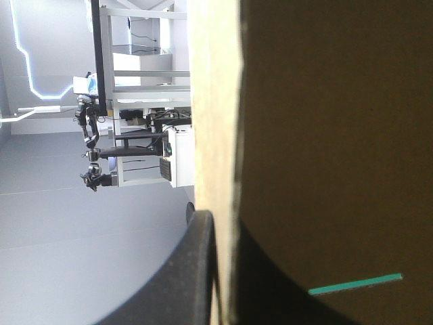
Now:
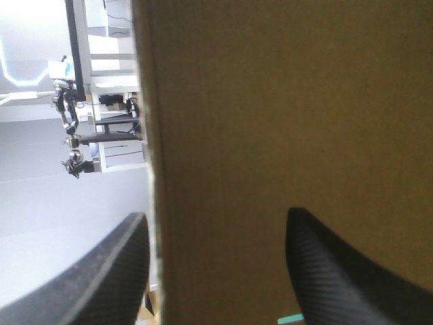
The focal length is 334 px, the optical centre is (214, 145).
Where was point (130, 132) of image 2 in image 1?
[149, 147]
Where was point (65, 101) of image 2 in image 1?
[87, 115]
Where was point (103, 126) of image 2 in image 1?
[123, 140]
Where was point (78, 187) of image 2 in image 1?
[95, 200]
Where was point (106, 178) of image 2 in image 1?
[123, 192]
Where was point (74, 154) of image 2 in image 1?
[93, 167]
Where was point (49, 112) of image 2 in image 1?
[69, 125]
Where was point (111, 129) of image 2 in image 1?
[130, 144]
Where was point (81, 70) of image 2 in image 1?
[104, 86]
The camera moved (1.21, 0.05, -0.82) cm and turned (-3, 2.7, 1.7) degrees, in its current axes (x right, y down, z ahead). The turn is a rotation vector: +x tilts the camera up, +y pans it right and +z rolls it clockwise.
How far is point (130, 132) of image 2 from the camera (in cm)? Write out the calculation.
Match in image 1: (149, 147)
Lens distortion: small
With the camera's turn undone = (149, 147) rotated by (3, -2.7, -1.7) degrees = (132, 132)
Parallax in x = 132 - 130 = 2 px, too small to triangulate
Depth ≈ 268.8 cm
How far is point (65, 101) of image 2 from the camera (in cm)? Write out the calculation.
Match in image 1: (87, 115)
Lens distortion: small
With the camera's turn undone = (87, 115) rotated by (3, -2.7, -1.7) degrees = (67, 101)
Parallax in x = 67 - 65 = 2 px, too small to triangulate
Depth ≈ 254.2 cm
